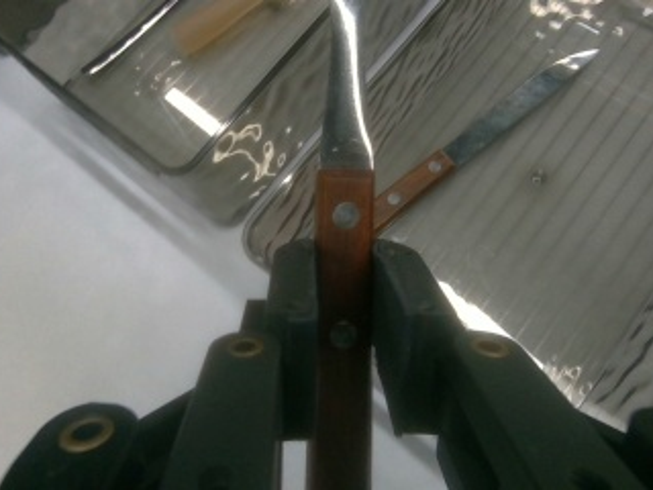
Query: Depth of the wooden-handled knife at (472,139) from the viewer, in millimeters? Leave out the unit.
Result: 245
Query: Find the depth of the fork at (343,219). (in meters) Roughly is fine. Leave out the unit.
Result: 0.09
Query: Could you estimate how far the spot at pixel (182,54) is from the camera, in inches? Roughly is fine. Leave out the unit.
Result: 11
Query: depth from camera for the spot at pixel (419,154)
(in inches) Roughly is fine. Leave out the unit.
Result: 10
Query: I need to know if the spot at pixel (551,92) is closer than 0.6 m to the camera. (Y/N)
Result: Y
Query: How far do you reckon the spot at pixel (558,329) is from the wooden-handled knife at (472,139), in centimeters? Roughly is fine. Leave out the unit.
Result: 11
